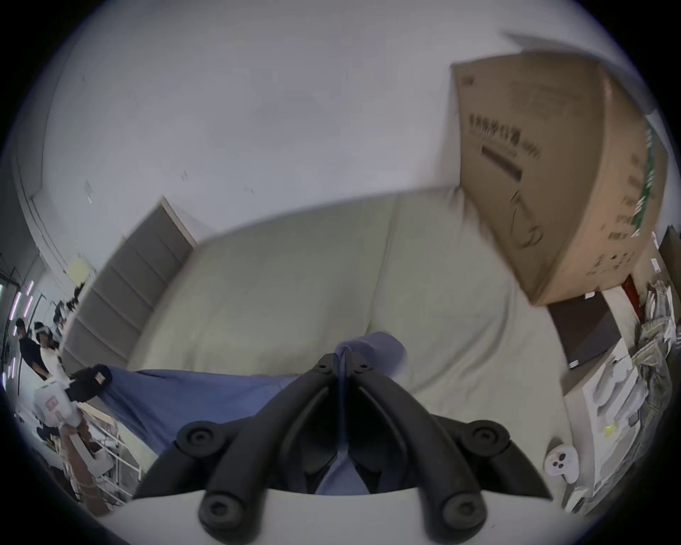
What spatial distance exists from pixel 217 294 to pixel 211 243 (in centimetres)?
50.7

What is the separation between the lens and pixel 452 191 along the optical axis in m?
0.682

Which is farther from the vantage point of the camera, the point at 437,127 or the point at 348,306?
the point at 437,127

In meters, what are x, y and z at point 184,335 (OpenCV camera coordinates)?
(-0.541, 0.217, 0.541)

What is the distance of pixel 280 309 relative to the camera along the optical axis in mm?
510

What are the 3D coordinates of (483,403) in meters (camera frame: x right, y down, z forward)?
(0.246, 0.223, 0.239)

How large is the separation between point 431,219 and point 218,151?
3.007ft

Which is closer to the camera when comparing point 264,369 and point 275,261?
point 264,369

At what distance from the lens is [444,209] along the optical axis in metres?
0.613

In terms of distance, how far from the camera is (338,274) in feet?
1.770

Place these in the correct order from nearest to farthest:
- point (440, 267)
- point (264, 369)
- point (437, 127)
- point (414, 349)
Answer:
point (414, 349) → point (264, 369) → point (440, 267) → point (437, 127)

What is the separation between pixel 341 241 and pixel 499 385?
561mm

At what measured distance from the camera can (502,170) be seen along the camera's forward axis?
1.212 ft

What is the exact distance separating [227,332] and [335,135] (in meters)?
0.759

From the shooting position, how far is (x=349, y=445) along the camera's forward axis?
3.38 inches

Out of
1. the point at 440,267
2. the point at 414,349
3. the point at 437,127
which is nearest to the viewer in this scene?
the point at 414,349

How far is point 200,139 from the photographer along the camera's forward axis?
0.630m

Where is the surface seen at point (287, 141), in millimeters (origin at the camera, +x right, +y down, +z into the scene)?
(-204, -514, 662)

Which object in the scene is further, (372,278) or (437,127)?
(437,127)

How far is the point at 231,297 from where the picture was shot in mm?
601

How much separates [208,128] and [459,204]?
1.065 meters

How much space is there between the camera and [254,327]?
490 millimetres

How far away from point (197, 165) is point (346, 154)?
0.721 m
